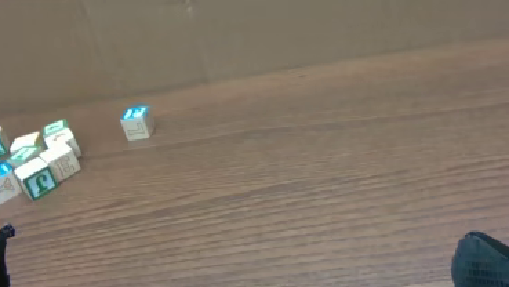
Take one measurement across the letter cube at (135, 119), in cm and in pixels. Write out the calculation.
Physical size ≈ 4.0 cm
Endpoints: (132, 107), (142, 138)
Apparent size = √((142 − 132)² + (138 − 107)²) = 33 px
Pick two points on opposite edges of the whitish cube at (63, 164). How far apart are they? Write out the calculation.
Physical size ≈ 3.9 cm
Endpoints: (51, 146), (70, 175)
Apparent size = √((70 − 51)² + (175 − 146)²) = 35 px
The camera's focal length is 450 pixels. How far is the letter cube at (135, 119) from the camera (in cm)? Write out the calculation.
Depth = focal length × physical size / apparent size = 450 × 4.0 / 33 = 54.5 cm
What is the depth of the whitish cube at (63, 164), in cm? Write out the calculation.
Depth = focal length × physical size / apparent size = 450 × 3.9 / 35 = 50.1 cm
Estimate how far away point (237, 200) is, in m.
0.403
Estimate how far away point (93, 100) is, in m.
0.705
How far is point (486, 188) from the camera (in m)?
0.346
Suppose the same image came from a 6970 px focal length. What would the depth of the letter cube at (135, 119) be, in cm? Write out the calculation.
Depth = focal length × physical size / apparent size = 6970 × 4.0 / 33 = 844.8 cm
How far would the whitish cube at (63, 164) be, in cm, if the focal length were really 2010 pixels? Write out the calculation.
Depth = focal length × physical size / apparent size = 2010 × 3.9 / 35 = 224.0 cm
